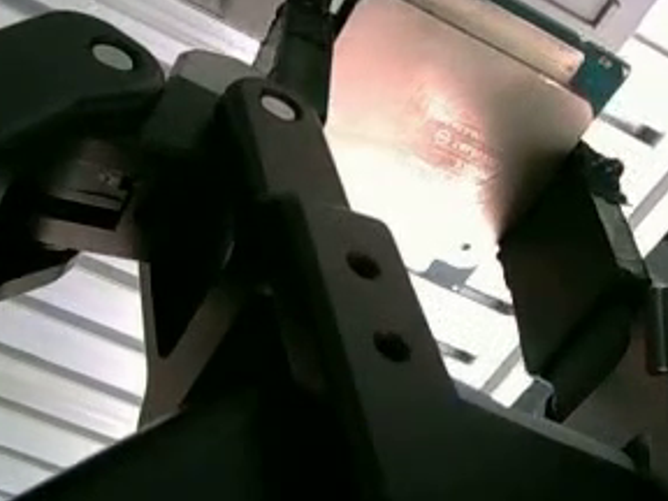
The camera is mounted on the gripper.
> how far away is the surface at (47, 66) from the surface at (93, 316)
approximately 41.4 cm
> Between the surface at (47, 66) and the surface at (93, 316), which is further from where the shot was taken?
the surface at (93, 316)
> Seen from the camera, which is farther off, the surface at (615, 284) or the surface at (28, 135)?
the surface at (615, 284)
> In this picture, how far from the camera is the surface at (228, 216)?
approximately 10.1 cm
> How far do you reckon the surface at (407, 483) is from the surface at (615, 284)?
approximately 6.7 cm
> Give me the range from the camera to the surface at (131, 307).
approximately 49.1 cm
